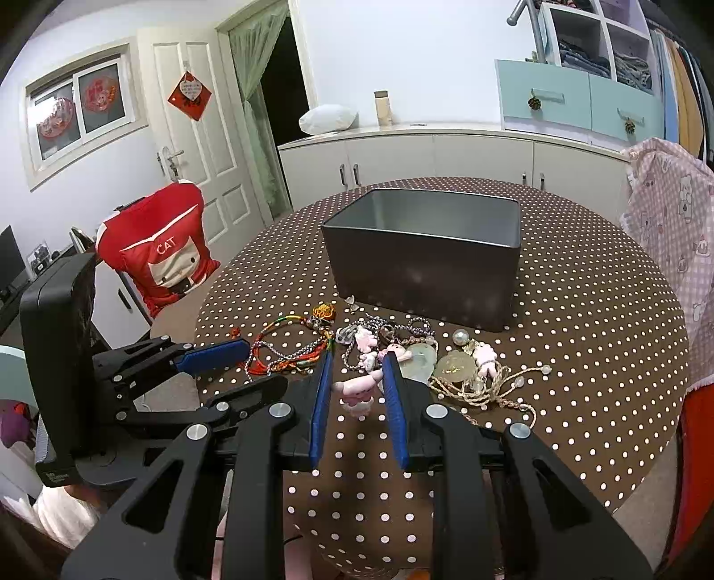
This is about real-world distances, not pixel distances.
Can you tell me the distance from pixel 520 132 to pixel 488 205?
81.2cm

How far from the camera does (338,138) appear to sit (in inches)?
41.00

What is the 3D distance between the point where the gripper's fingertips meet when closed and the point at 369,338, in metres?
0.051

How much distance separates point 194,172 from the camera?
151.8cm

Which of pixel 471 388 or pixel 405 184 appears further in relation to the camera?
pixel 405 184

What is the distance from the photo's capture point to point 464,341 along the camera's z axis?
0.169 metres

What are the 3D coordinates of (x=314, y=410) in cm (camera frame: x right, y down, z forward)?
(-1.3, 3.7, 8.0)

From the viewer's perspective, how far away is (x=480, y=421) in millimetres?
129

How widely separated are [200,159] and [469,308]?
2.010m

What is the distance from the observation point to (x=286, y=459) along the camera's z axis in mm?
62

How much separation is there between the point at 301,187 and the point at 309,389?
1.337m

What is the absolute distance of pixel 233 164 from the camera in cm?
186.6

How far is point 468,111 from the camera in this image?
1.066 metres

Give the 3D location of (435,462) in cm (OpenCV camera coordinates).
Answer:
(2.1, 4.5, 6.1)

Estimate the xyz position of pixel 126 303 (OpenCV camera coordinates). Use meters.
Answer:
(-1.175, 0.058, 1.051)

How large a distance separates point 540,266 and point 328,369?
0.768 ft

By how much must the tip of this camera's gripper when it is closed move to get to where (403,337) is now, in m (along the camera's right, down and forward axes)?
(0.032, -0.005, 0.061)

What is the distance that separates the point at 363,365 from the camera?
6.73 inches

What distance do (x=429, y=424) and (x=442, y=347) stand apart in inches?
4.39

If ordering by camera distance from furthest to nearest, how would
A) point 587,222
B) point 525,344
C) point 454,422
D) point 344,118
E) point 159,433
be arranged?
point 344,118
point 587,222
point 525,344
point 159,433
point 454,422

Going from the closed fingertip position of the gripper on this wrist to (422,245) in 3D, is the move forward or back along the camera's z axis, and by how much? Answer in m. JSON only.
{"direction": "forward", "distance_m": 0.039}

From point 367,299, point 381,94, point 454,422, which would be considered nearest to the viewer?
point 454,422

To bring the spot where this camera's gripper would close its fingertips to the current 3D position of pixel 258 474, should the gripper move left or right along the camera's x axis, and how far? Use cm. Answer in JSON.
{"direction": "left", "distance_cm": 2.4}

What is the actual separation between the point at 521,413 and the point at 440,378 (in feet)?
0.180

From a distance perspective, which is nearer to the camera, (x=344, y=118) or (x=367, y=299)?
(x=367, y=299)

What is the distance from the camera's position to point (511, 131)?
0.724 meters

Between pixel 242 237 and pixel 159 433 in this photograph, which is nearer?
pixel 159 433
